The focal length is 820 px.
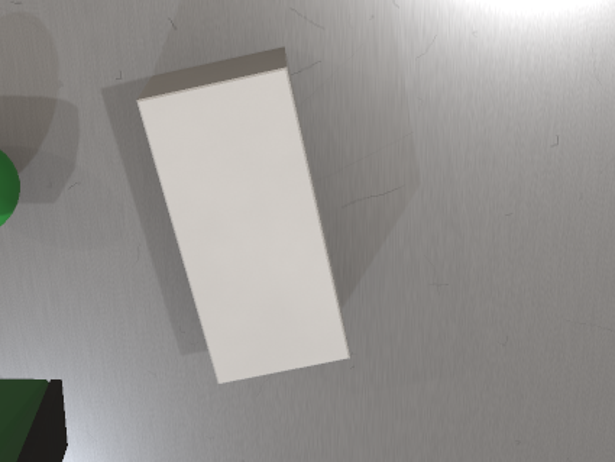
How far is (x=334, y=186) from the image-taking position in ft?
1.256

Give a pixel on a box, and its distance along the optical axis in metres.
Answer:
[246, 213], 0.337 metres

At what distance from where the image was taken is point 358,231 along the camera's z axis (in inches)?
15.45

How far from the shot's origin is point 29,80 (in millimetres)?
357

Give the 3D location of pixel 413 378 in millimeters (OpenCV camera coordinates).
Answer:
(54, 75, 426)

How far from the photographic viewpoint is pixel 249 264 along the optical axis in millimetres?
346

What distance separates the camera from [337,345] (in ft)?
1.192

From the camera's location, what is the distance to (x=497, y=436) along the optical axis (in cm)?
44.2

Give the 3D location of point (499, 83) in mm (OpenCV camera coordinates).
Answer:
(86, -66, 367)

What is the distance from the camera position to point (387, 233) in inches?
15.49

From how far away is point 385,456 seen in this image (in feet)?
1.457
